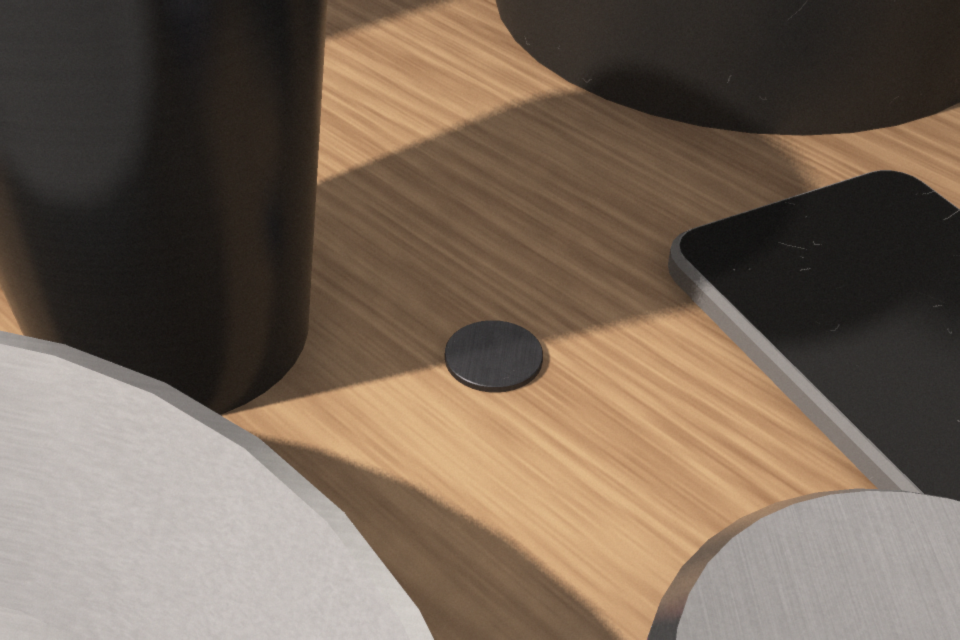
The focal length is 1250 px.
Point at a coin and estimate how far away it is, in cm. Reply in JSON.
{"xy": [493, 356], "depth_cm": 27.6}
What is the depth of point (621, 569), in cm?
23.6
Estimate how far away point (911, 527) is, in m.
0.200
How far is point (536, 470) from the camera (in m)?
0.254
